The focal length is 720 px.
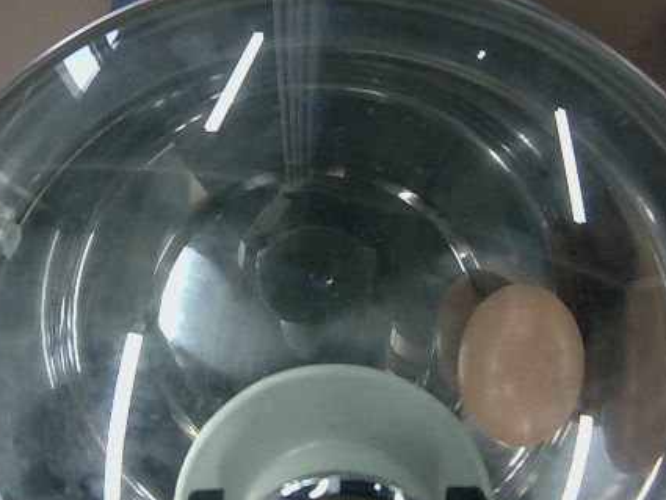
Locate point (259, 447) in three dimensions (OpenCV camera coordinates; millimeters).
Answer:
(-16, 43, 157)

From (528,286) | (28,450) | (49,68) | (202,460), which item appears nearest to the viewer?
(202,460)

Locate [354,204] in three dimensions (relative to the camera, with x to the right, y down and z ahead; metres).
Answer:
(0.008, -0.016, 0.260)

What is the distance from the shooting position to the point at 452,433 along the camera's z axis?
0.16 metres

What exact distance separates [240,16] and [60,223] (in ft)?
0.28

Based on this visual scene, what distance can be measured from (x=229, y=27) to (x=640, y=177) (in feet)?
0.38

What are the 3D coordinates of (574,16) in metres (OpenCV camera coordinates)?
(0.099, -0.096, 0.305)

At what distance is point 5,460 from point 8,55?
0.17m

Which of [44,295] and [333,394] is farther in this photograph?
[44,295]

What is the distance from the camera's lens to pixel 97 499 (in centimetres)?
22.7

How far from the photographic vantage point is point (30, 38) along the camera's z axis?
0.977 feet

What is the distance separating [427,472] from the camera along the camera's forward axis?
157 mm

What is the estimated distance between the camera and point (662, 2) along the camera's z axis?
30.5 centimetres

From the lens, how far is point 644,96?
0.19 m

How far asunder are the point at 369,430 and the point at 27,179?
11.7 centimetres

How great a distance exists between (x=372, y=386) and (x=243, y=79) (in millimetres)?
99

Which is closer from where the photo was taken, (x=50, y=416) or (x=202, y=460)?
(x=202, y=460)

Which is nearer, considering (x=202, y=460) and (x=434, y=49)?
(x=202, y=460)

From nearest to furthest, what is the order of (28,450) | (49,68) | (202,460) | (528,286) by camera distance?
(202,460)
(49,68)
(28,450)
(528,286)

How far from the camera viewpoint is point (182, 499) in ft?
0.52

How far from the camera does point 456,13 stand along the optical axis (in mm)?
186

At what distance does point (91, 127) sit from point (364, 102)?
0.08 m

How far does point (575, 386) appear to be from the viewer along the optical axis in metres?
0.24
